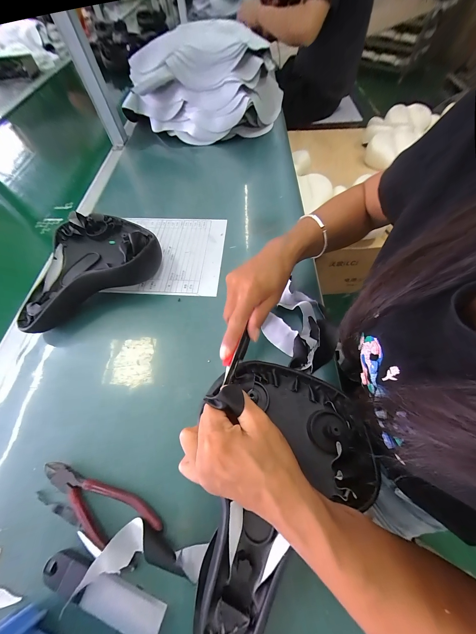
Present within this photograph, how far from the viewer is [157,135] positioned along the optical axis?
719 mm

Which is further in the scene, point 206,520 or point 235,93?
point 235,93

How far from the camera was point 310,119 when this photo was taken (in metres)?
1.064

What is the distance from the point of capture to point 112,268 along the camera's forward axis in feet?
1.144

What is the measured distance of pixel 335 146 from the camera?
1096mm

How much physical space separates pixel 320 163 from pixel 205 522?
4.539 feet

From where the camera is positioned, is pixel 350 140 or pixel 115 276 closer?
pixel 115 276

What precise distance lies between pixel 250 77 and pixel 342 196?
0.559 m

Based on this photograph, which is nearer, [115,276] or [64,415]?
[64,415]

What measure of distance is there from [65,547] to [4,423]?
17.6 centimetres

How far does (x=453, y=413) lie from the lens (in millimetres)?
127

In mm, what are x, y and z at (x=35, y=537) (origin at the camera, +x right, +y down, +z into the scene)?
(-226, 245, 246)

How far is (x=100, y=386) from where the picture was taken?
1.069 feet

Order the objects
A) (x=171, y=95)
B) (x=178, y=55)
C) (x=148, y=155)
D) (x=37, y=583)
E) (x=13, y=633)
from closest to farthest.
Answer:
(x=13, y=633)
(x=37, y=583)
(x=178, y=55)
(x=171, y=95)
(x=148, y=155)

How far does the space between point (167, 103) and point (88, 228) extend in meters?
0.500

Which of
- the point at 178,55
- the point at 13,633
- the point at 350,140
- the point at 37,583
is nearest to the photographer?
the point at 13,633

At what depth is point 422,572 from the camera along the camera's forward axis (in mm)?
164

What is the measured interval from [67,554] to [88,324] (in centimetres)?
28.6

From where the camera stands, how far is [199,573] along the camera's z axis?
22.2 centimetres

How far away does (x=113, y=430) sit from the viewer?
11.87 inches

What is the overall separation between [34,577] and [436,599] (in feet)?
1.189

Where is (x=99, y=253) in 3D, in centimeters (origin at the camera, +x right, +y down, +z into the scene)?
(-24.7, -11.4, 39.6)

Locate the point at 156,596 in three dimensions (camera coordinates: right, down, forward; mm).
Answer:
(-81, 276, 218)
